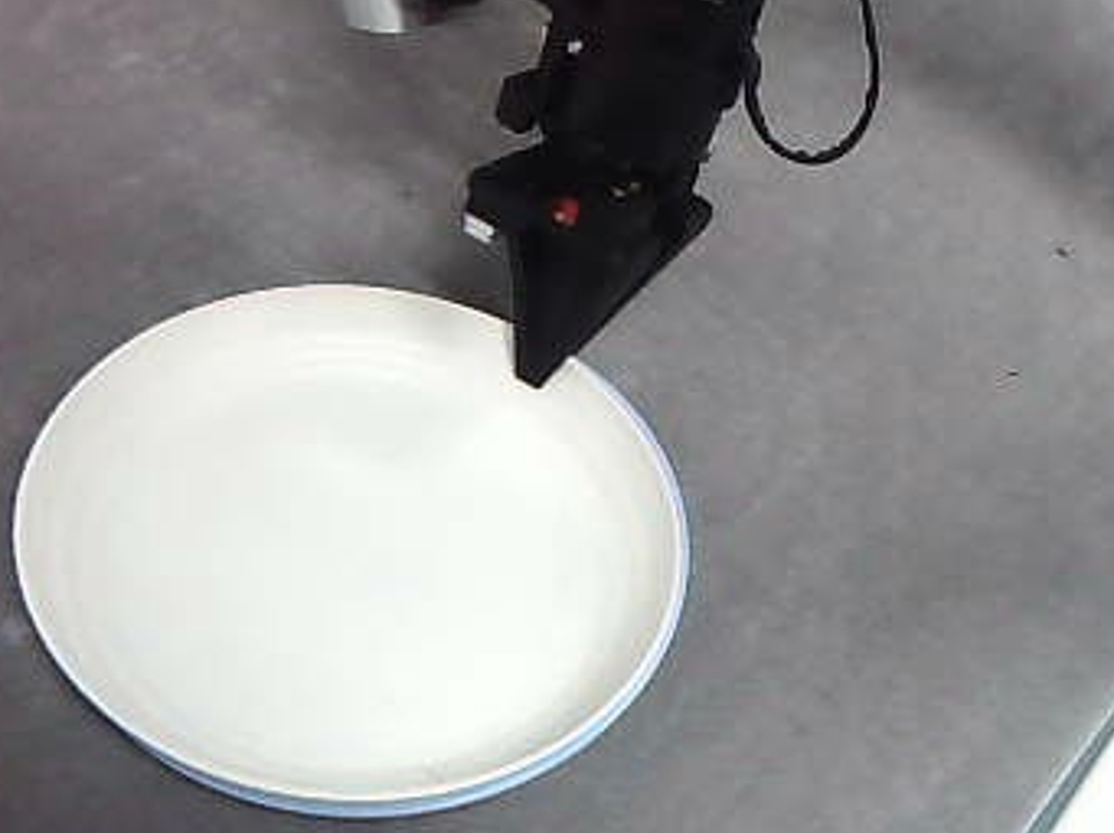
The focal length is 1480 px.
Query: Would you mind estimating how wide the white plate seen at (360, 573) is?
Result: 21.1 centimetres
